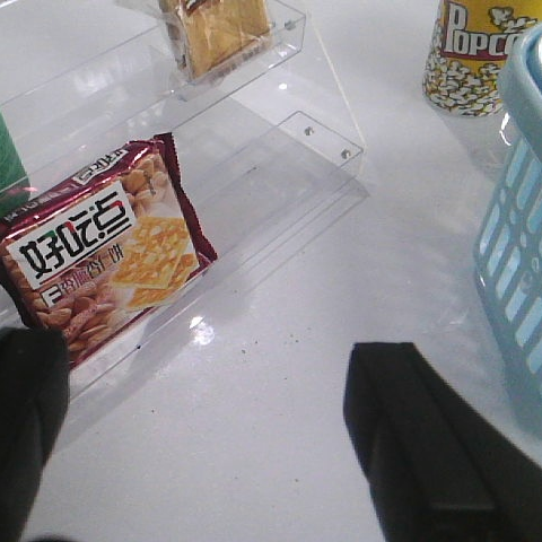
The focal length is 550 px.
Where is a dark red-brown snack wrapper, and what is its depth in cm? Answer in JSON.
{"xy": [105, 248], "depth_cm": 36.1}
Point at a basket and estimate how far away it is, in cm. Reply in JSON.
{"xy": [524, 251], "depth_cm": 35.0}
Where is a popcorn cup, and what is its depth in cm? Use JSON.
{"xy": [477, 33], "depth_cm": 48.4}
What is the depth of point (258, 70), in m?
0.45
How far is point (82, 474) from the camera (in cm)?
36.4
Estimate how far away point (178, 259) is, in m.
0.41
